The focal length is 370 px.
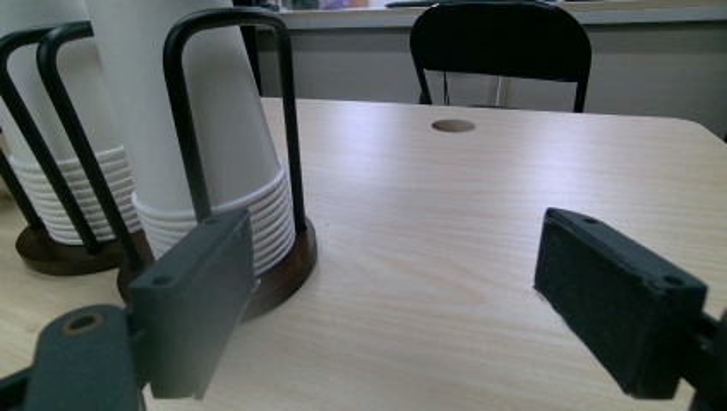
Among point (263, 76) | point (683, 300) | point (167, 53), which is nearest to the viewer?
point (683, 300)

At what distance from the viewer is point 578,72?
81.0 cm

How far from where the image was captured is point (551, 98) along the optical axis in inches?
53.17

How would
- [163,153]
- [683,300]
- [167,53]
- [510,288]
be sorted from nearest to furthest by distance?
[683,300] → [167,53] → [163,153] → [510,288]

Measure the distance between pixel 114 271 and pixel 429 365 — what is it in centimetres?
18.6

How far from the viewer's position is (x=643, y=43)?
118.0cm

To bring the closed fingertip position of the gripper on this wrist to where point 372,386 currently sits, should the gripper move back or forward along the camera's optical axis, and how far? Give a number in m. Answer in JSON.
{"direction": "forward", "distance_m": 0.033}

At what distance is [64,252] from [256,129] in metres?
0.150

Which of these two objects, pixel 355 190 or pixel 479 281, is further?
pixel 355 190

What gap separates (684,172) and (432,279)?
0.821 feet

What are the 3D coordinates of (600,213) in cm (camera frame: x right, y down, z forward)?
(16.0, 0.6, 24.8)

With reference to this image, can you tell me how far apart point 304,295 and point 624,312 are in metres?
0.149

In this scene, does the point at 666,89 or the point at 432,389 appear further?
the point at 666,89

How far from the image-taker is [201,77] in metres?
0.144

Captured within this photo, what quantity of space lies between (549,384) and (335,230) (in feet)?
0.478

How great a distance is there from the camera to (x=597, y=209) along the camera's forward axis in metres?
0.253

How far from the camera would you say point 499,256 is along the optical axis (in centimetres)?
21.3

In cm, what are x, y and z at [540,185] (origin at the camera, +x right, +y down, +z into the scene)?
(13.7, -1.5, 28.6)

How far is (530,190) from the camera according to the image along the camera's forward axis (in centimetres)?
28.0

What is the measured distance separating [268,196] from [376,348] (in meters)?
0.086

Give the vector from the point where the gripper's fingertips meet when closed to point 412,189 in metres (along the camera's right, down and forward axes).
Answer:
(0.030, -0.019, 0.180)

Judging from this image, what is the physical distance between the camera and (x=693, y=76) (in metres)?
1.168

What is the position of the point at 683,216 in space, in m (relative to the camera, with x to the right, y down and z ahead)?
(0.208, 0.008, 0.240)

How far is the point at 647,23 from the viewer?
1.155 meters

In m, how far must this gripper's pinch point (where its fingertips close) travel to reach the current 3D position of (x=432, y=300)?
0.087

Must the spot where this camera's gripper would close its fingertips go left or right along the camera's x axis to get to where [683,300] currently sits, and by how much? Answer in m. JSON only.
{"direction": "right", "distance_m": 0.044}

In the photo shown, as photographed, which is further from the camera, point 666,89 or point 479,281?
point 666,89
